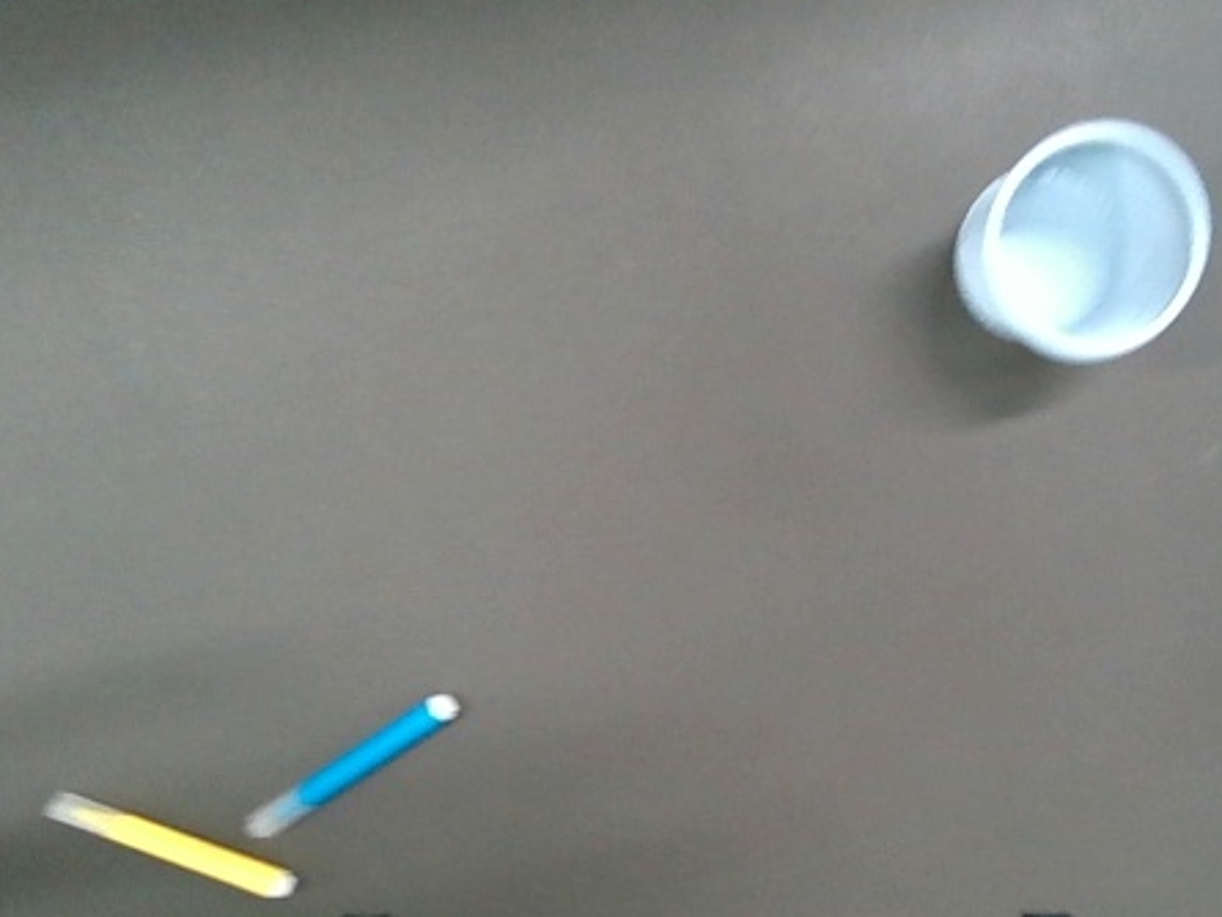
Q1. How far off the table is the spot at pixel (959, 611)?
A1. 0.0 inches

